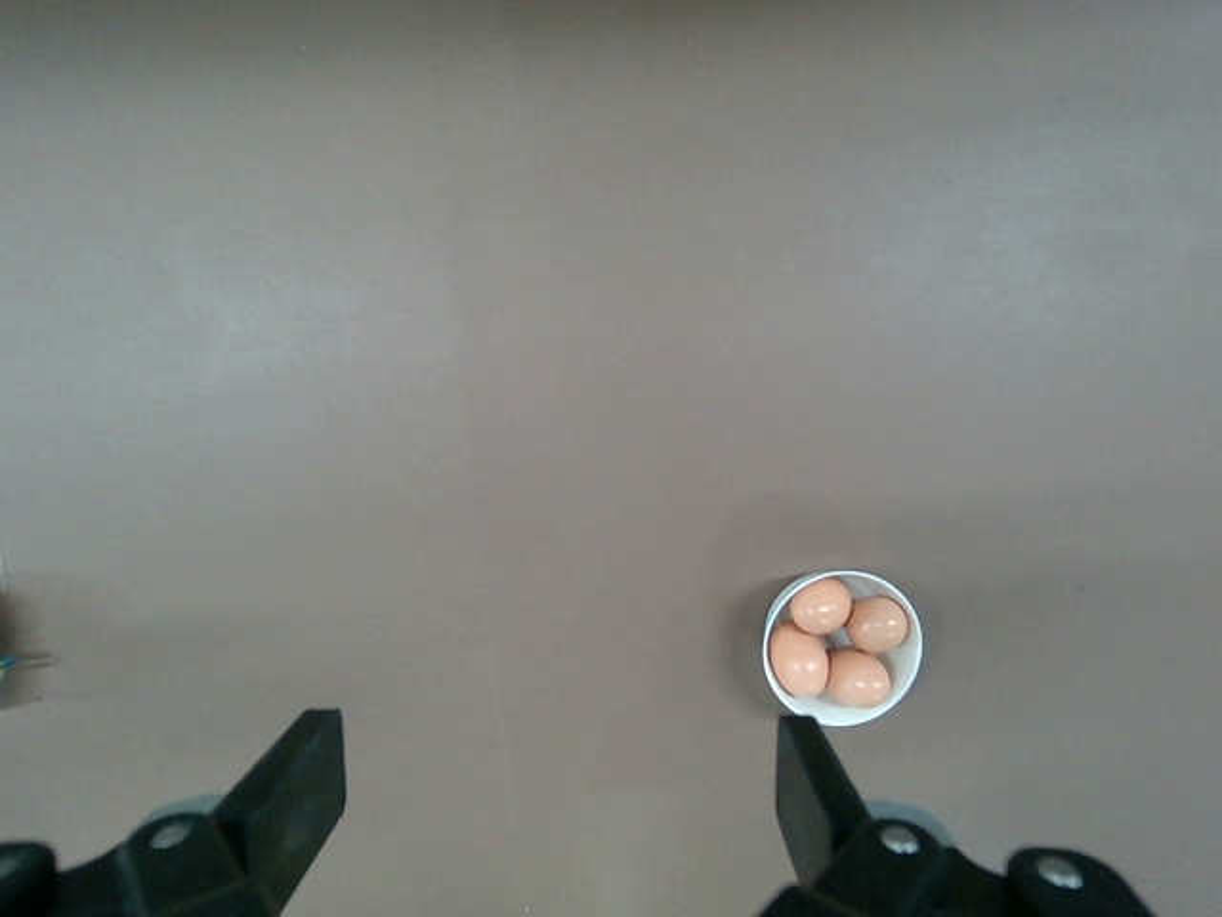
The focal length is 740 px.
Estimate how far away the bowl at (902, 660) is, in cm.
54.7
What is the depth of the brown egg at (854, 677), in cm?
53.9
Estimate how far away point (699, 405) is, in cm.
56.6
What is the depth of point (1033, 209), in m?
0.554
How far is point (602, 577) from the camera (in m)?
0.580
